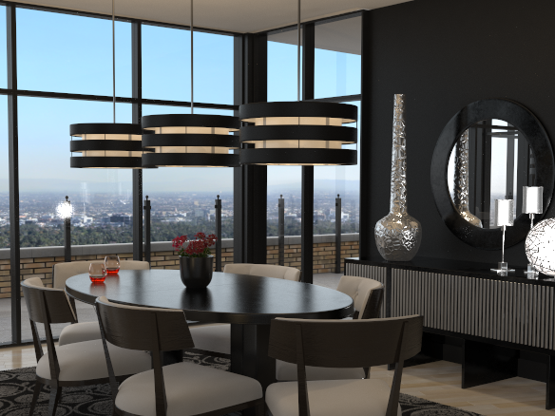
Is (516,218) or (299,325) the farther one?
(516,218)

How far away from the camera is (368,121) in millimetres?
6893

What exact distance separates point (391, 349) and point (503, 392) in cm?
230

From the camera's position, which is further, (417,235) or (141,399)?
(417,235)

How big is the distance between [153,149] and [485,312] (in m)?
2.30

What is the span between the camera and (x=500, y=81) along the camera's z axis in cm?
585

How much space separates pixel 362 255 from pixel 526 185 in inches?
66.1

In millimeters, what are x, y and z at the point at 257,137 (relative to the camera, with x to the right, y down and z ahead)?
(-87, -303, 3623)

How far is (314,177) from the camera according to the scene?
742 centimetres

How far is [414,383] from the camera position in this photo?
218 inches

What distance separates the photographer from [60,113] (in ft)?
22.9

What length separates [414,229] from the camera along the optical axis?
600 centimetres

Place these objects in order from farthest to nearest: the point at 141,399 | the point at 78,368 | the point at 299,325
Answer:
the point at 78,368
the point at 141,399
the point at 299,325

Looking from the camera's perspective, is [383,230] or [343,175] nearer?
[383,230]

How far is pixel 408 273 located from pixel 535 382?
1.12 m

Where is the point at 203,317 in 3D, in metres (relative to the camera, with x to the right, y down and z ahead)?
(-0.32, 0.48, 3.68)

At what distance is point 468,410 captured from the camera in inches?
192

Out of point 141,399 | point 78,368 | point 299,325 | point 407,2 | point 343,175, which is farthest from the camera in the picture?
point 343,175

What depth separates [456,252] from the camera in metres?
6.18

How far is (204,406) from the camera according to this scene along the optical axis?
364 cm

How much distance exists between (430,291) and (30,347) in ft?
10.7

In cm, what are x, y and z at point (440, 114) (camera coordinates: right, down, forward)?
(122, -70, 629)

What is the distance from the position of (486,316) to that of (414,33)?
239 cm
